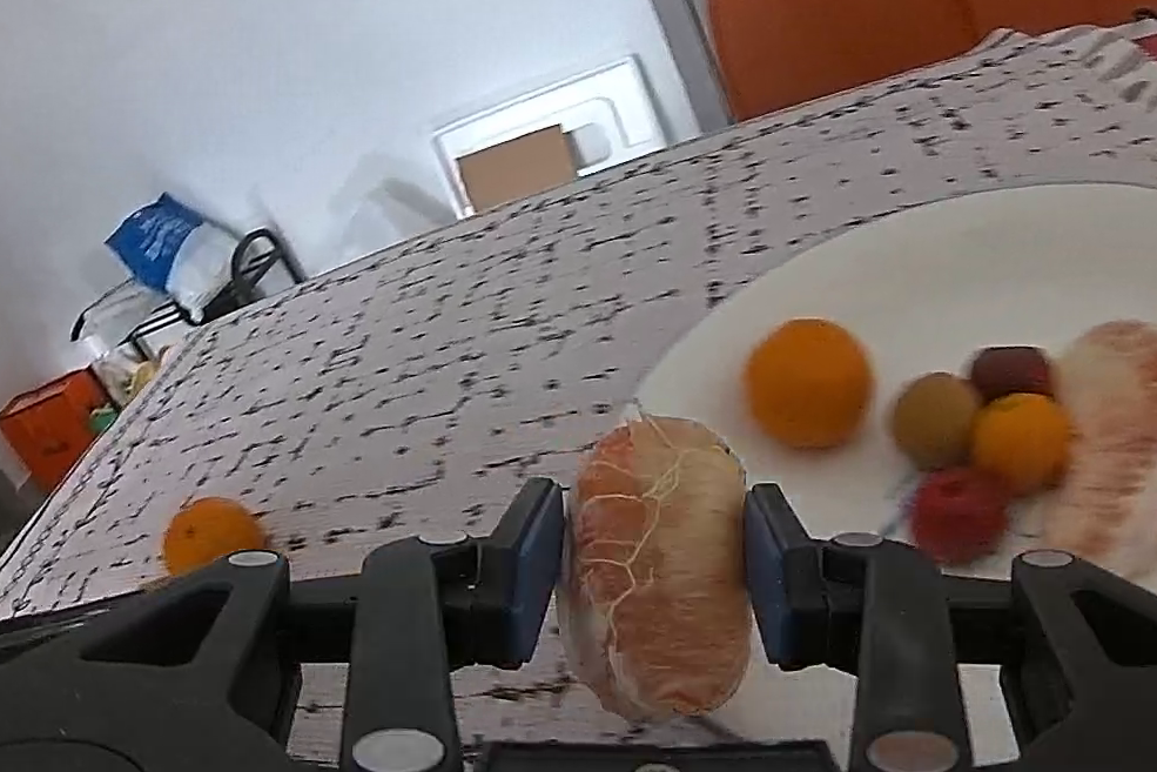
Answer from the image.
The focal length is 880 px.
If this picture were rotated 90 degrees counterclockwise, which of the red fruit at <956, 519> or the peeled pomelo segment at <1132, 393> would be further left? Format: JSON
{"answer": "the peeled pomelo segment"}

Suppose the picture is reflected across a vertical line. Would the red fruit at <956, 519> then sit to the left or right of the peeled pomelo segment? Format: JSON
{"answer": "right"}

Suppose the white plate at <929, 286> and a cup placed at the exact middle of the image trade positions. Which way does the cup travel, left or right? Format: JSON
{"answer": "right"}

To drag a cursor across this photo from the red fruit at <956, 519> to the peeled pomelo segment, which way would you move the mouse, right or left? Format: JSON
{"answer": "right"}

On which side should I place a label so it stays clear of the small orange fruit at <806, 376>, right or left? Format: JSON
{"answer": "left"}

